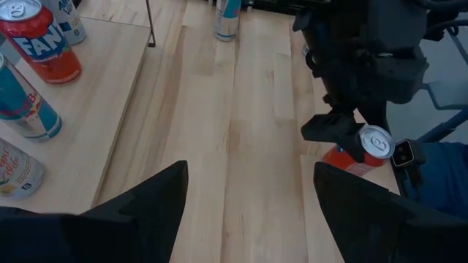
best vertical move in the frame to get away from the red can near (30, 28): down
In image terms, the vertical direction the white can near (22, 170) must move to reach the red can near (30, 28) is up.
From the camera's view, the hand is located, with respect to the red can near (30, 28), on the right.
